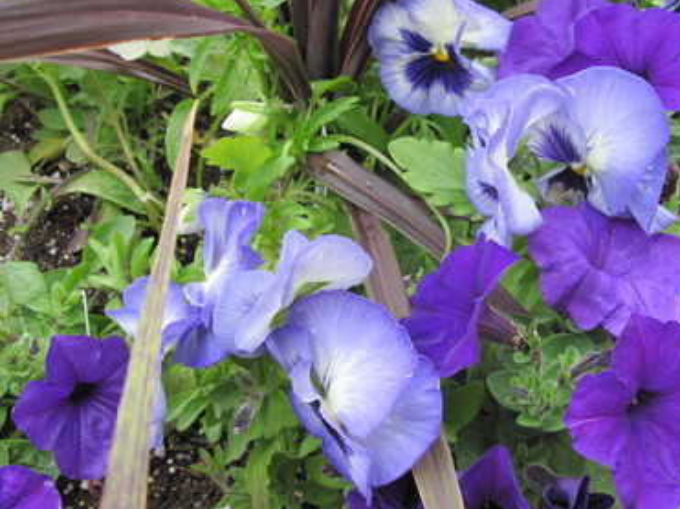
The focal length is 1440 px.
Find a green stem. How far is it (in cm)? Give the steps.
Location: (98, 158)
Edges: (41, 72), (156, 226)
Size in the image = √((156 - 41)² + (226 - 72)²) = 192 px
Real size ≈ 8.2 cm
Distance = focal length × real size / size in the image = 1440 × 8.2 / 192 = 61.5 cm
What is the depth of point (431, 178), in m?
0.517
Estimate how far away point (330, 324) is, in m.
0.448
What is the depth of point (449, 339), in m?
0.470
